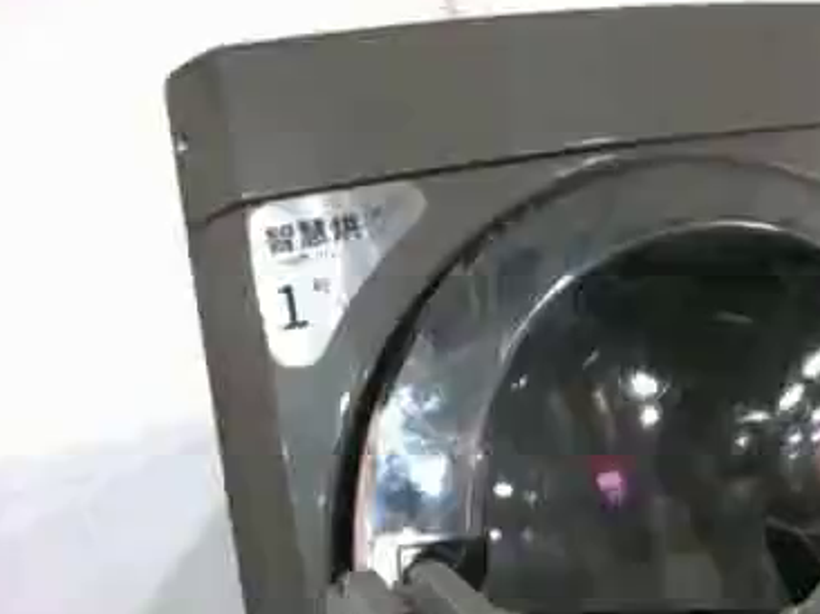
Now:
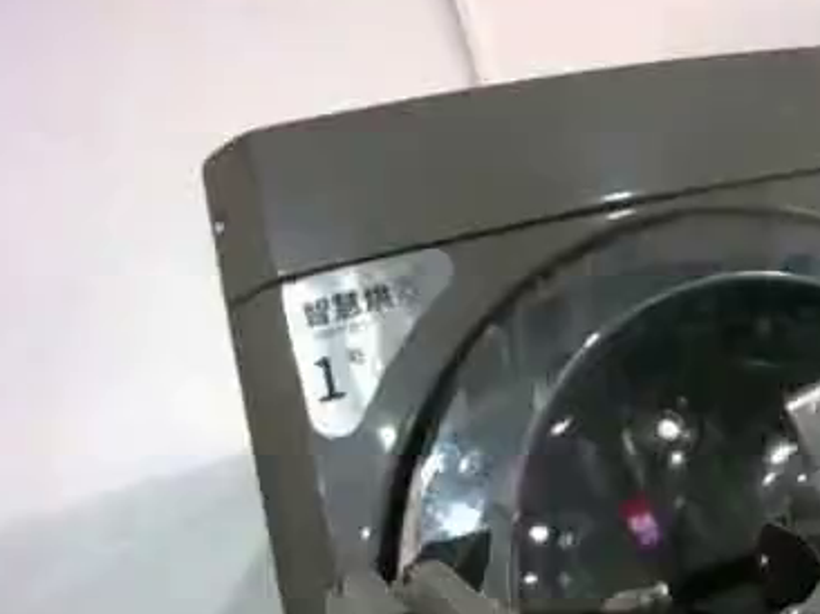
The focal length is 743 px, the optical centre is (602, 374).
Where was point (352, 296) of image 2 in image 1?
[319, 225]
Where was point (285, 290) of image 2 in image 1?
[249, 214]
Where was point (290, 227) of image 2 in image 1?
[257, 150]
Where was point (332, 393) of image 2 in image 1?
[294, 321]
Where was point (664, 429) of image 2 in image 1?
[636, 383]
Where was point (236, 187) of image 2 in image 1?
[199, 106]
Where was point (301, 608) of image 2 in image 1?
[252, 541]
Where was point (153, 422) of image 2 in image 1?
[112, 366]
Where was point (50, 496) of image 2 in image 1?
[0, 437]
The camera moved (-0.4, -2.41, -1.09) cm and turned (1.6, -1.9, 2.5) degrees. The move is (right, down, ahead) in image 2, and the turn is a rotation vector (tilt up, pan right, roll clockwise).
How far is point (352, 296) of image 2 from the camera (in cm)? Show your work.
In image 1: (319, 225)
Lens distortion: small
Without the rotation = (319, 225) rotated by (-1.6, 1.9, -2.5) degrees = (343, 260)
Shift in y = 260 − 296 = -36 px
Pixels from centre = 260 − 374 = -114 px
Depth = (focal length × move down − pixels from centre × move ahead) ÷ shift = (743 × (-2.41) − (-114) × (-1.09)) ÷ (-36) = (-1790.63 − 124.26) ÷ (-36) = -1914.89 ÷ (-36) = 53.2 cm
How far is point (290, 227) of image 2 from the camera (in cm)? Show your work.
In image 1: (257, 150)
Lens distortion: small
Without the rotation = (257, 150) rotated by (-1.6, 1.9, -2.5) degrees = (280, 190)
Shift in y = 190 − 227 = -37 px
Pixels from centre = 190 − 374 = -184 px
Depth = (focal length × move down − pixels from centre × move ahead) ÷ shift = (743 × (-2.41) − (-184) × (-1.09)) ÷ (-37) = (-1790.63 − 200.56) ÷ (-37) = -1991.19 ÷ (-37) = 53.8 cm
